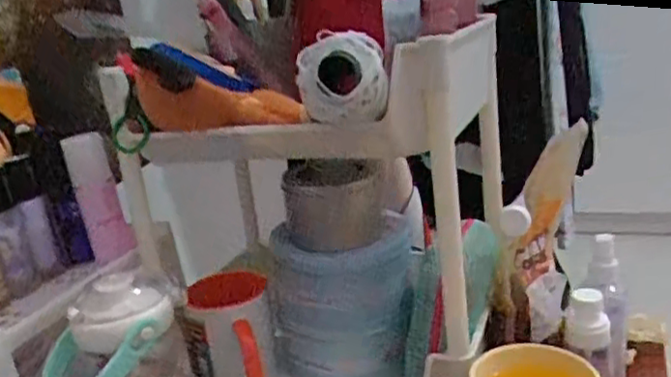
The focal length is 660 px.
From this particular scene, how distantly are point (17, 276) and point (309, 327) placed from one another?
10.53 inches

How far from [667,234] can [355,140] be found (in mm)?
2546

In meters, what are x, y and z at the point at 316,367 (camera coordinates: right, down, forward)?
(-0.017, 0.165, 0.610)

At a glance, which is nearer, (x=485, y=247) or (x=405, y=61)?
(x=405, y=61)

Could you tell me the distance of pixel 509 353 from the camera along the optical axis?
1.561ft

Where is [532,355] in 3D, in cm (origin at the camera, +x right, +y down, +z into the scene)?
(14.2, 12.0, 47.8)

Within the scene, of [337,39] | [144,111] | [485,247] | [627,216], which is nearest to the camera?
[337,39]

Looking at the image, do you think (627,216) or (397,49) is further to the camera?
(627,216)

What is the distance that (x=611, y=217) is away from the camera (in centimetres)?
232.8

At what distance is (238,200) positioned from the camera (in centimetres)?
77.1

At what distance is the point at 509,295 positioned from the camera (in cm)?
55.3

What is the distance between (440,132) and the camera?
1.608ft

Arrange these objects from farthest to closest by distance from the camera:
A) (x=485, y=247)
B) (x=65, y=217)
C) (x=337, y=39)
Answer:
(x=65, y=217) > (x=485, y=247) > (x=337, y=39)

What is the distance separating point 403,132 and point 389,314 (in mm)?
168

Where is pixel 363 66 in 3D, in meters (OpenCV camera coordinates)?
(0.017, -0.075, 0.408)

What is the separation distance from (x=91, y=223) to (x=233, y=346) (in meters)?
0.194

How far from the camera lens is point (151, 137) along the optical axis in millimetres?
526

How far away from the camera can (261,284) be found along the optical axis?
0.666 meters

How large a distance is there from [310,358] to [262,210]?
19.6 cm

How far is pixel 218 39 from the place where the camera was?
1.895 feet

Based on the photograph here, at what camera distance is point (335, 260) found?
0.571m

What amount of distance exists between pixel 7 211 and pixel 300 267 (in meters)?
0.270
